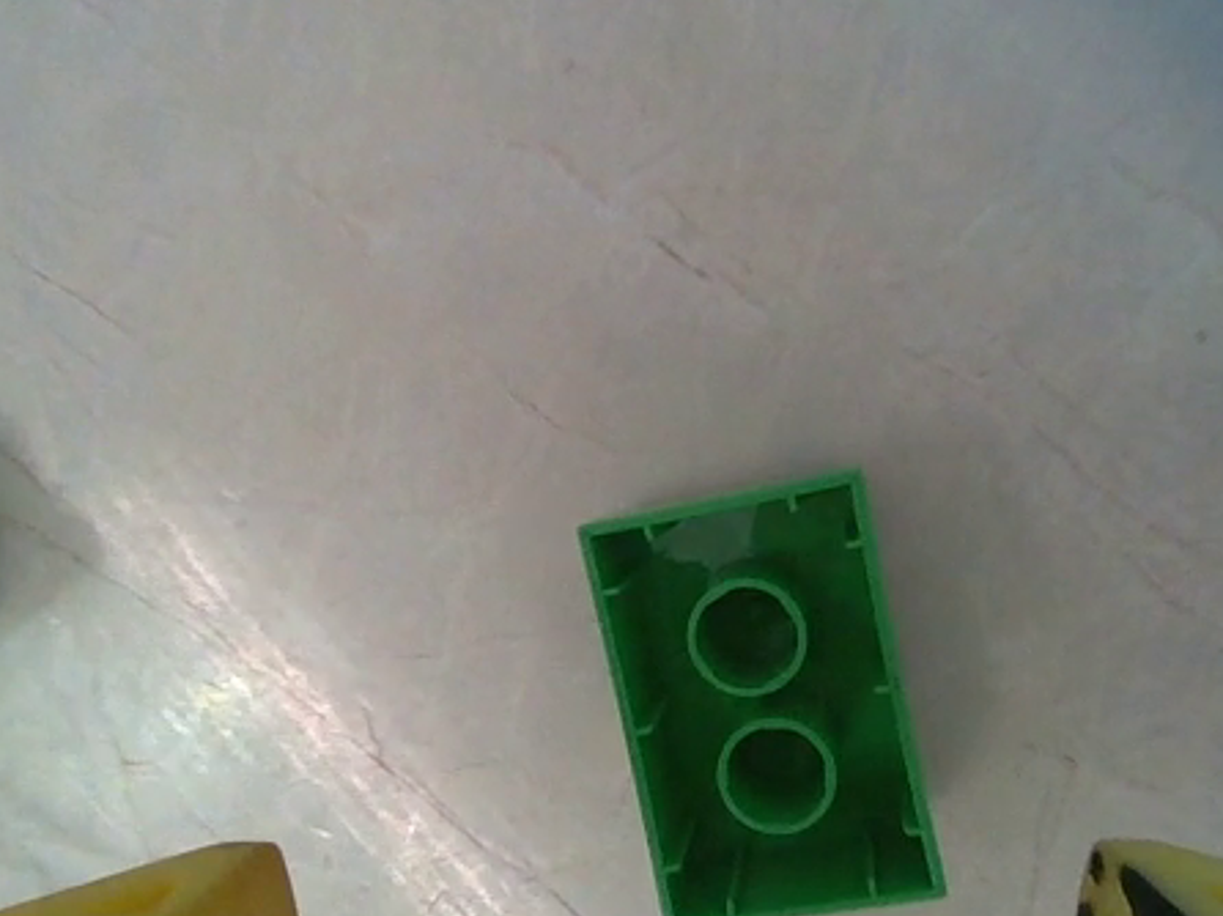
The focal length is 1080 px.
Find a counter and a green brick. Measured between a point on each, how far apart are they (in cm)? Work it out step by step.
Counter: at (352, 163), depth ≈ 14.4 cm
Green brick: at (763, 697), depth ≈ 12.8 cm
Difference in the image plane ≈ 8.7 cm
Depth difference = 14.4 − 12.8 = 1.6 cm
Total distance = √(difference in the image plane² + depth difference²) = √(8.7² + 1.6²) = 8.8 cm
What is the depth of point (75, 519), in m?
0.15
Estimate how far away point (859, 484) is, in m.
0.12
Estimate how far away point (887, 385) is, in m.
0.14
